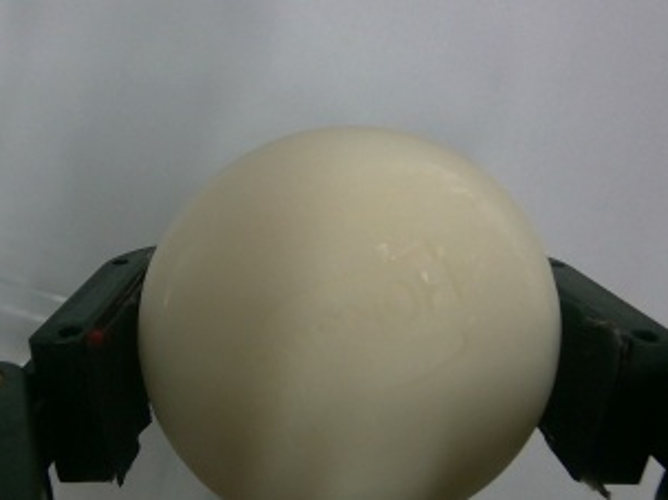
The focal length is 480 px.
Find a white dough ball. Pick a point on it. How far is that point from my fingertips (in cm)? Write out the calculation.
Where the fingertips would meet: at (327, 296), depth ≈ 11.4 cm
White dough ball: at (349, 307), depth ≈ 6.6 cm
Forward = object depth - fingertip depth = 6.6 - 11.4 = -4.8 cm
Right of the fingertips ≈ -0.1 cm
Down from the fingertips ≈ -0.2 cm
Total distance = √(forward² + right² + down²) = √((-4.8)² + (-0.1)² + (-0.2)²) = 4.8 cm
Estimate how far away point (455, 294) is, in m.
0.067
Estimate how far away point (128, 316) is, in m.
0.078
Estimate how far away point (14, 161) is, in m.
0.133
